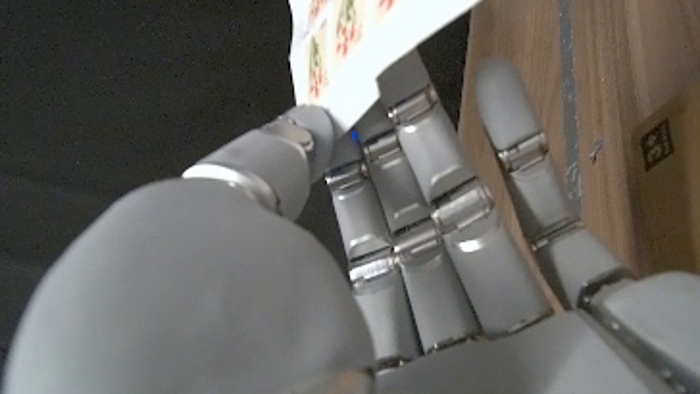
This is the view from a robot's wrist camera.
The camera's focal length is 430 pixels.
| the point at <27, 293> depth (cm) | 47 |
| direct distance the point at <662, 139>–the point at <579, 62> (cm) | 23 |
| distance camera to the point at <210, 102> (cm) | 63 |
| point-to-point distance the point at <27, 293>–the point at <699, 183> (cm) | 57 |
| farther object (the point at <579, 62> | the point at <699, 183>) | point at <579, 62> |
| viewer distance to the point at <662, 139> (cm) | 20 |
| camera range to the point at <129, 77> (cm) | 62 |
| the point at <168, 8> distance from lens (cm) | 70 |
